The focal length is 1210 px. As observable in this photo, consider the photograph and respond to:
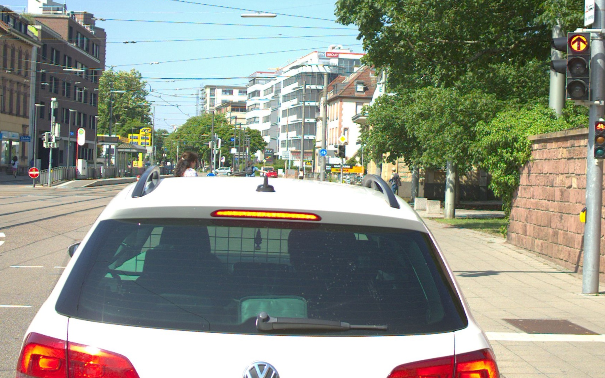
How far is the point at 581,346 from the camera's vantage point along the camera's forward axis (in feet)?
33.5

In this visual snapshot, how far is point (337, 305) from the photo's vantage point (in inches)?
148

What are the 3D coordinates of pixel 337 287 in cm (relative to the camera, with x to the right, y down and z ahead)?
(11, 30, 375)

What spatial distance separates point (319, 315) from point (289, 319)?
3.9 inches

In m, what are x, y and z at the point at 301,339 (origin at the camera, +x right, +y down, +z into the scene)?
(0.00, 0.44, 3.58)

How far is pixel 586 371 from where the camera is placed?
8789mm

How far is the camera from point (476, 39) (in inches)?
1156

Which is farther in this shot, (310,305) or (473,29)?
(473,29)

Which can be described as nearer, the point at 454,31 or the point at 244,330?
the point at 244,330

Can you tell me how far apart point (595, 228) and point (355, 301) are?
14.3m

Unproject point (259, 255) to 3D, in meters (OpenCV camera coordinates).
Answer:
(-0.14, 0.21, 3.92)

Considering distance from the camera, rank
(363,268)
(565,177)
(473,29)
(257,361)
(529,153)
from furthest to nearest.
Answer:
1. (473,29)
2. (529,153)
3. (565,177)
4. (363,268)
5. (257,361)

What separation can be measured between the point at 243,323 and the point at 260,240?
0.89ft

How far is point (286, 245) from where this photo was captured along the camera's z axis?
3.91 meters

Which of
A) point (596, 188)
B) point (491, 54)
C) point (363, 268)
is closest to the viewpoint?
point (363, 268)

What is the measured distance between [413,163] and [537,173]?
122ft

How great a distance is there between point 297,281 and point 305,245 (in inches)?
9.9

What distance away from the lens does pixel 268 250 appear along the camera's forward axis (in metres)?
3.87

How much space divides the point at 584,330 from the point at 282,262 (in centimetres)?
812

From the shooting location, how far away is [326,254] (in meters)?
3.87

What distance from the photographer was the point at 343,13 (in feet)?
97.7

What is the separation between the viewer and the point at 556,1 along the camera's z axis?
86.7 feet

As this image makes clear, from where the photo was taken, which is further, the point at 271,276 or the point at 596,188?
the point at 596,188
